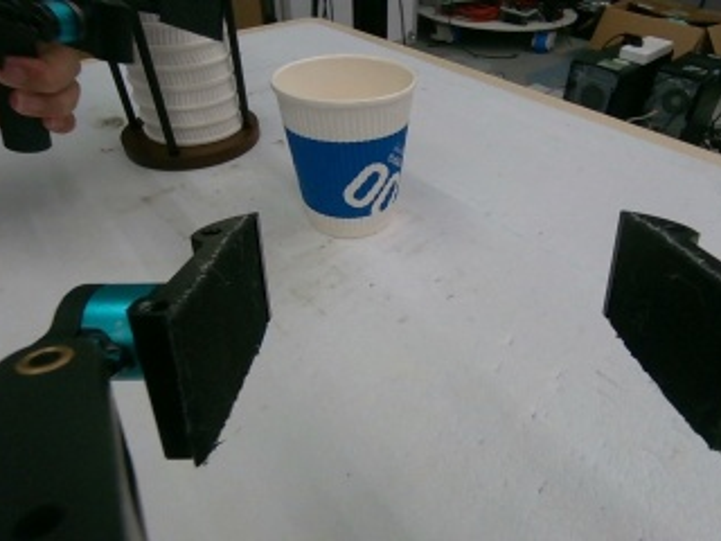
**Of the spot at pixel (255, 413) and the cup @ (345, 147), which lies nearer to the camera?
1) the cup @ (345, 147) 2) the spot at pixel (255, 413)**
2

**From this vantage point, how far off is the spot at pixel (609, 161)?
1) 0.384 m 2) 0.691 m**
1

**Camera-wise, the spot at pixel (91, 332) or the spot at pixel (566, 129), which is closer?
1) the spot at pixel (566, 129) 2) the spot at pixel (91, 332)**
2

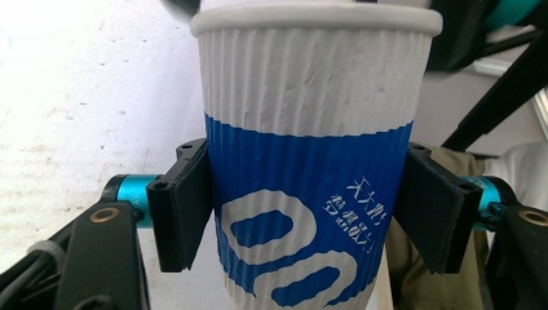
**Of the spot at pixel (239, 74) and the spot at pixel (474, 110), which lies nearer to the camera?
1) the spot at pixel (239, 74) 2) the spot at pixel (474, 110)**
1

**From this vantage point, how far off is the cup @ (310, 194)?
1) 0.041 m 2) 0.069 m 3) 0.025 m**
2

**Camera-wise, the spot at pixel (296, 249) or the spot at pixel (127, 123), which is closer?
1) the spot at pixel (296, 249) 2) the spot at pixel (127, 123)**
1

